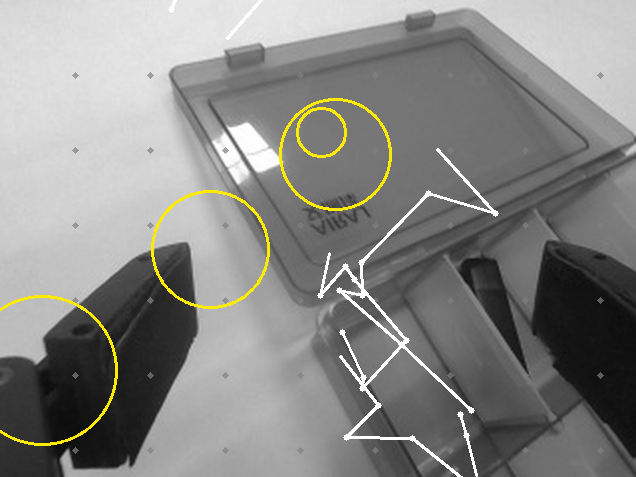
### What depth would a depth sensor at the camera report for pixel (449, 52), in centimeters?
26.7 cm

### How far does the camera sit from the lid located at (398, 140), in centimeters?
22.7 cm

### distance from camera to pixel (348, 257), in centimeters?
16.8 cm

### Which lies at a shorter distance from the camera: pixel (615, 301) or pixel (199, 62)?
pixel (615, 301)

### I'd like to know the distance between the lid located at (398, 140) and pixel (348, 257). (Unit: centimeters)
8.9 cm

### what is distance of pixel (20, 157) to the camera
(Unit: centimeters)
17.7 cm

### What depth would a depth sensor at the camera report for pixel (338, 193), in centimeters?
20.3 cm

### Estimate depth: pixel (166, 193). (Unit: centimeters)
18.4 cm

